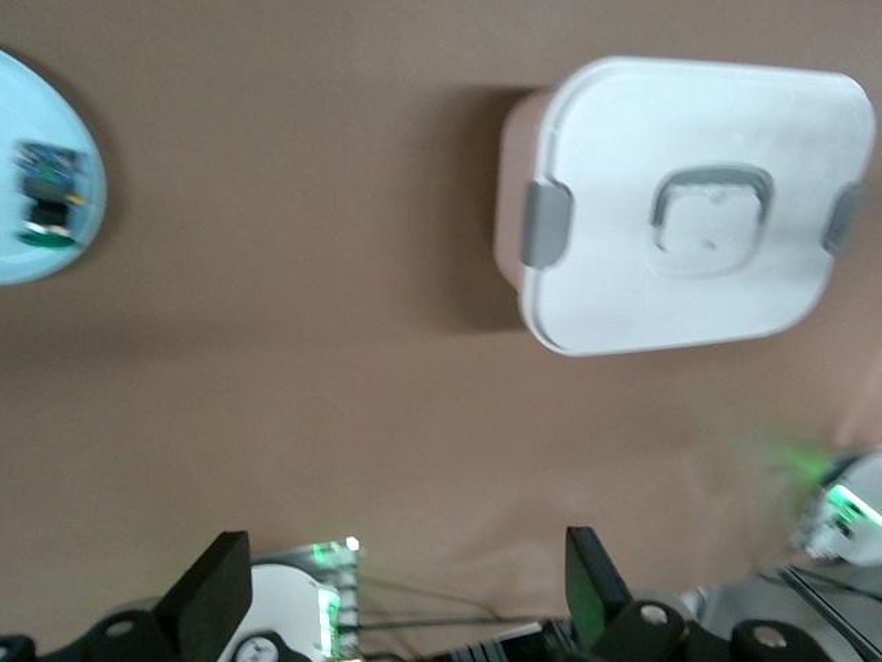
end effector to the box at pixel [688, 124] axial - 26.0 centimetres
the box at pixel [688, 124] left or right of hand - right
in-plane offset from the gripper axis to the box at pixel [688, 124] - right 19.5 centimetres, then up 20.2 centimetres
